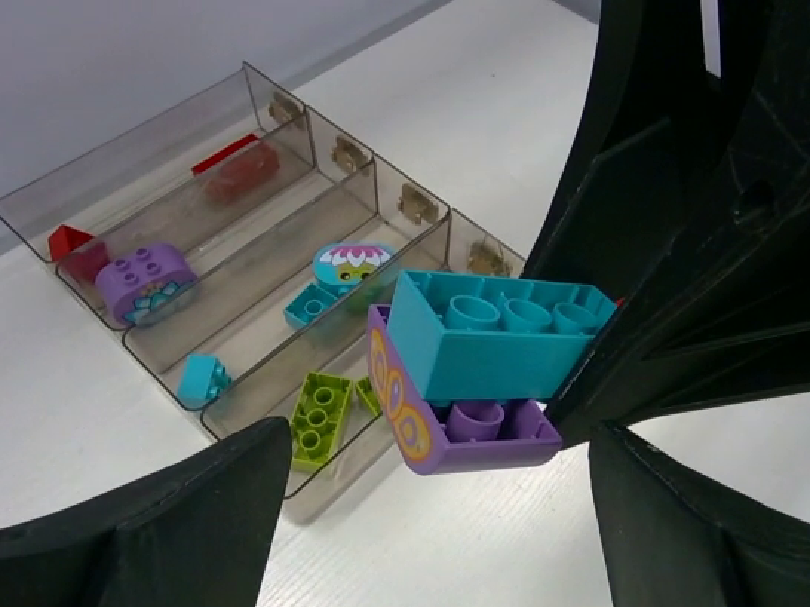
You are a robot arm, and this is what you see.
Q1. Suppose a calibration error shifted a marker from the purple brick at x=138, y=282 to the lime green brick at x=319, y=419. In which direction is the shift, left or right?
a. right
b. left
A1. a

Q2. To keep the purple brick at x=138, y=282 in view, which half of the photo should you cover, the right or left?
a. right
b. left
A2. a

